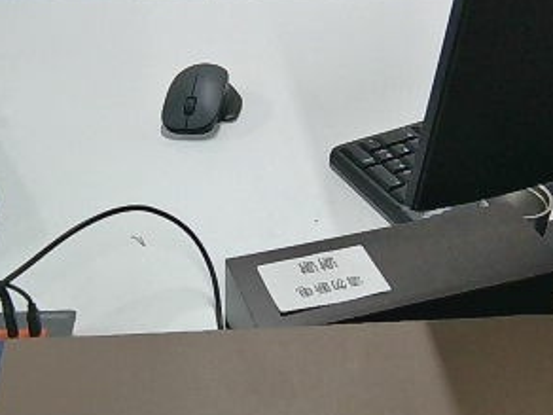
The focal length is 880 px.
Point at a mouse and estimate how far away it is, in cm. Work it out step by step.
Position in the image: (201, 99)
Endpoints: (161, 121), (229, 84)
Apparent size = sqrt((229 - 161)**2 + (121 - 84)**2) = 77 px
True size ~ 7.9 cm
Depth = focal length * true size / apparent size = 880 * 7.9 / 77 = 90.3 cm
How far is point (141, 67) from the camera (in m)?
0.95
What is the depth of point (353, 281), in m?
0.59
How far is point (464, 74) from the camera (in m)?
0.48
